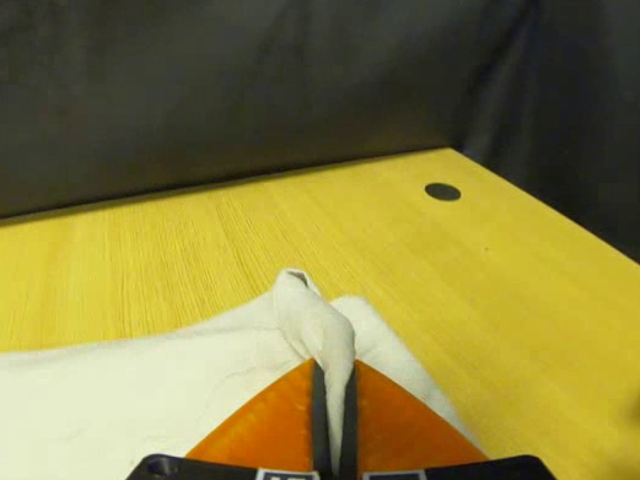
Q1. I need to know which is nearer the camera, the spot at pixel (582, 329) or the spot at pixel (503, 206). Answer in JSON.
A1. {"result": "spot at pixel (582, 329)"}

Q2. I need to know which is nearer the camera, the spot at pixel (178, 269) or the spot at pixel (188, 418). Answer in JSON.
A2. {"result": "spot at pixel (188, 418)"}

Q3. I need to know which is nearer the camera, the spot at pixel (120, 12) or the spot at pixel (550, 301). Answer in JSON.
A3. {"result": "spot at pixel (120, 12)"}

Q4. Range to the spot at pixel (41, 66)? Measure in inches. Round it. Answer in JSON.
A4. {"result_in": 12}

Q5. So how far is the spot at pixel (178, 269) from the spot at pixel (582, 329)? Measure in inches. Round it. Answer in JSON.
A5. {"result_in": 18}

